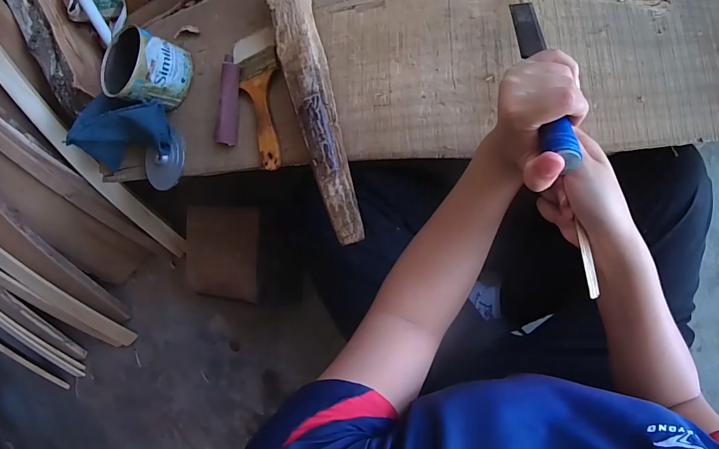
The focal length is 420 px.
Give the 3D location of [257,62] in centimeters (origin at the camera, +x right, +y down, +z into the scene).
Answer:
(-14.4, -20.7, 51.7)

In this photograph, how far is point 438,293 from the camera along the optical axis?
0.389m

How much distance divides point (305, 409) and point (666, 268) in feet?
1.403

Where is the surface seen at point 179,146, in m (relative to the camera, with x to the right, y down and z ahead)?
(-0.273, -0.104, 0.579)

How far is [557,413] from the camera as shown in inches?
10.49

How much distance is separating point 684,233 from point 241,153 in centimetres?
57.5

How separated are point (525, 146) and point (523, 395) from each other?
199 mm

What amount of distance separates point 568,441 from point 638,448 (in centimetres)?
5.0

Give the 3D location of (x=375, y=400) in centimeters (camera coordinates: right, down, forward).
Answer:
(0.7, 13.3, 29.8)

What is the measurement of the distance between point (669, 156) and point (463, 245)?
0.305 m

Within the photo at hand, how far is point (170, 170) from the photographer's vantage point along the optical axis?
1.922ft

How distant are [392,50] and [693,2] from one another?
377 mm

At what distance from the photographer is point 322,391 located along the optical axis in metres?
0.301

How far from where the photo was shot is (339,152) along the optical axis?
1.493ft

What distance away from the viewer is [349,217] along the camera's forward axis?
45.3 cm

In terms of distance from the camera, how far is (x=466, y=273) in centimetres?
38.8

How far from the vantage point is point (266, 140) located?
51.7 centimetres

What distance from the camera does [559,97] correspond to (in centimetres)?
25.2
